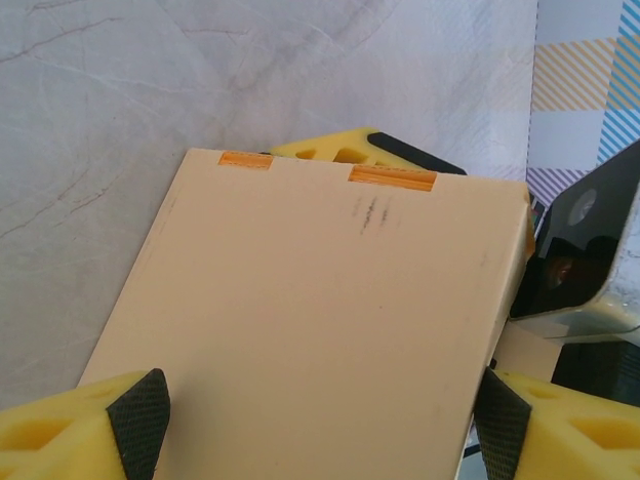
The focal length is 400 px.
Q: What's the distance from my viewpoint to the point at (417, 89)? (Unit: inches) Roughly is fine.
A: 10 in
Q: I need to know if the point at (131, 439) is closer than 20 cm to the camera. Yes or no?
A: yes
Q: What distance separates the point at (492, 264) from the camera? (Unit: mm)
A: 82 mm
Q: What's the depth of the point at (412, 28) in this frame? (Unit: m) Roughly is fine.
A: 0.23 m
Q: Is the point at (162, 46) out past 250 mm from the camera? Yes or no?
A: no
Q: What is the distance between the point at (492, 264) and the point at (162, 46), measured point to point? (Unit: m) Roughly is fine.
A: 0.11 m
